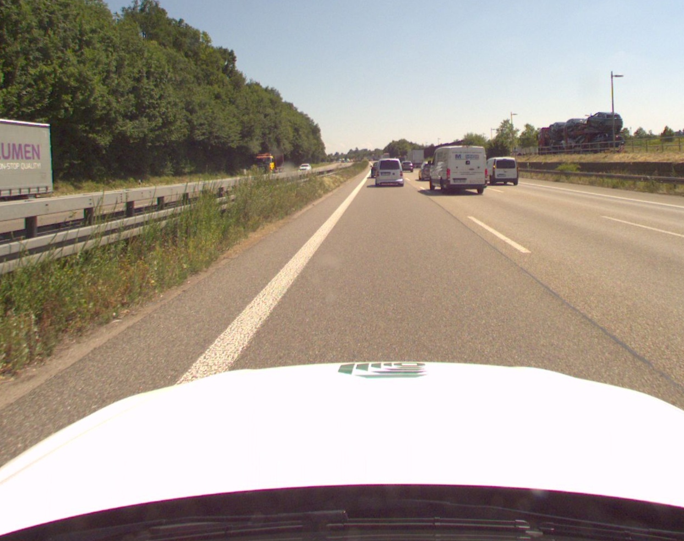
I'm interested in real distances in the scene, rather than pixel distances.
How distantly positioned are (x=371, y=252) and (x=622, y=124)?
153 ft

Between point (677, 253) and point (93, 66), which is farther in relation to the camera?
point (93, 66)

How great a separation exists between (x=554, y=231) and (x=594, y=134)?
146 feet

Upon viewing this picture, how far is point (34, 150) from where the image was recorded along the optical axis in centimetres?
2504

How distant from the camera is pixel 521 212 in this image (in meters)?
16.0

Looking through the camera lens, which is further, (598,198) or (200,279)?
(598,198)

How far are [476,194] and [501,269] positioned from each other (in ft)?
57.6

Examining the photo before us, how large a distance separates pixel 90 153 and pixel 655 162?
149 feet

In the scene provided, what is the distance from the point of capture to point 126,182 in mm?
54489

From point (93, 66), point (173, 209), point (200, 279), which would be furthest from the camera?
point (93, 66)

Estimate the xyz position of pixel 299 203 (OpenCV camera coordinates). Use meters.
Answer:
(-1.45, -2.31, 18.51)

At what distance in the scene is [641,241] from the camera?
33.0 feet

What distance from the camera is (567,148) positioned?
183ft

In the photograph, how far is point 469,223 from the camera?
13.3 meters

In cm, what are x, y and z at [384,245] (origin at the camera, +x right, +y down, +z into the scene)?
(82, -48, 1009)

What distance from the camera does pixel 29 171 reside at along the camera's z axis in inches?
969

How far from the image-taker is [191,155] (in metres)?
73.7

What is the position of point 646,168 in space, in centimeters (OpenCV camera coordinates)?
(1886, -612, 3133)

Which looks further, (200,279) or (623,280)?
(200,279)

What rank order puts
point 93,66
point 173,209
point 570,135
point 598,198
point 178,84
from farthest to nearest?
1. point 178,84
2. point 570,135
3. point 93,66
4. point 598,198
5. point 173,209

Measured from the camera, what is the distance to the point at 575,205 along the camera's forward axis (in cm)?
1826

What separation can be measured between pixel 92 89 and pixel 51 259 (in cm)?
4089

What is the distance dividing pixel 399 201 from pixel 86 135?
3532cm
